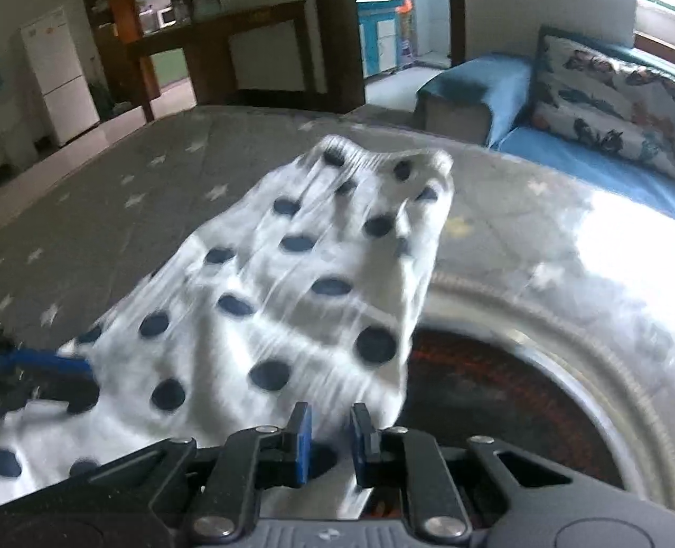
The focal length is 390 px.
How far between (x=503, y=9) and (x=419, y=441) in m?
1.847

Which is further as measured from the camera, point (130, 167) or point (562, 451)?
point (130, 167)

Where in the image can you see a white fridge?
(59, 78)

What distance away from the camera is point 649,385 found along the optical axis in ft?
0.622

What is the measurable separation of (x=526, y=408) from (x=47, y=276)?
1.567 ft

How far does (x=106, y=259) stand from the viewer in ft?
1.196

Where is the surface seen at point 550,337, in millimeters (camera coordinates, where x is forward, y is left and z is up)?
(233, -143, -39)

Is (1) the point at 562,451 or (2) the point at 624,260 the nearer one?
(1) the point at 562,451

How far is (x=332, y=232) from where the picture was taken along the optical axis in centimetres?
30.5

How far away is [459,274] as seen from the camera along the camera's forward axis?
0.284m

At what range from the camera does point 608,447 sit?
0.167m

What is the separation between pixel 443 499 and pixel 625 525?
0.034 metres

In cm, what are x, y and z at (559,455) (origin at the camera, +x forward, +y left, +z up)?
(17.1, -12.1, -9.4)

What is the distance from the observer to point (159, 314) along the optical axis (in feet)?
0.854

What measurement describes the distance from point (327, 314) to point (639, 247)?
0.991 ft

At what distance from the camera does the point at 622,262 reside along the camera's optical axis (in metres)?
0.280

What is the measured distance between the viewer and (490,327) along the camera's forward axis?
0.244 m

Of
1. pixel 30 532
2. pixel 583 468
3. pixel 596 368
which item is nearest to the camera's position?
pixel 30 532
